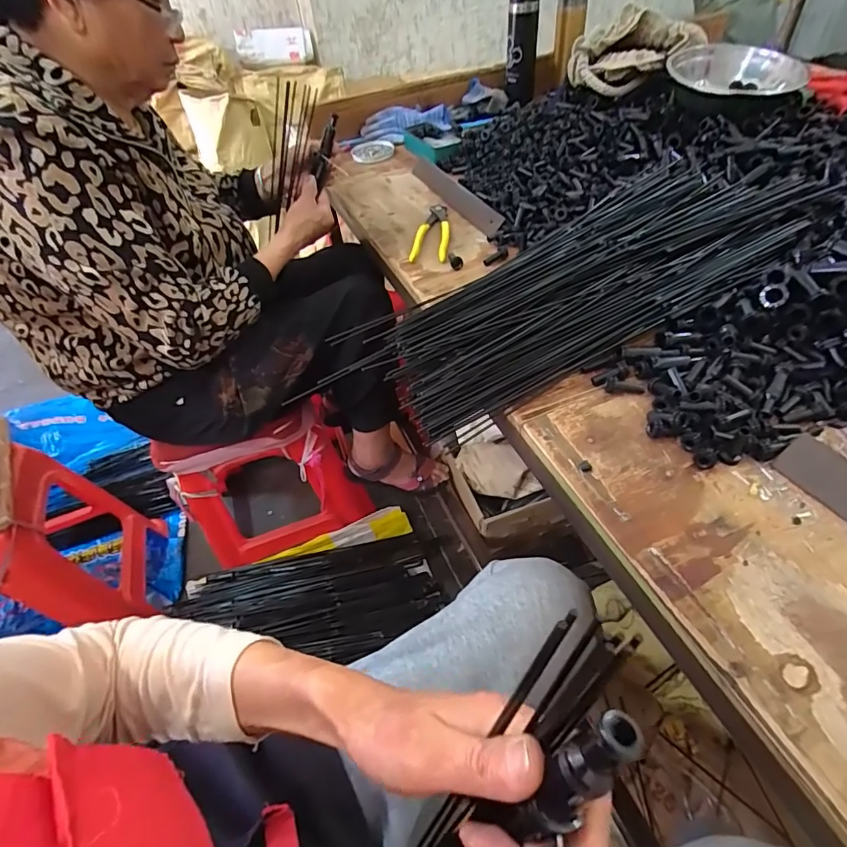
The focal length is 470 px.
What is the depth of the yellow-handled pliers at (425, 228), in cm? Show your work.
Opposite edges: (444, 205), (439, 262)
Physical size across the view ≈ 9.0 cm
Size in pixels = √((444 - 439)² + (262 - 205)²) = 57 px
Depth = focal length · physical size / size in pixels = 470 · 9.0 / 57 = 74.2 cm
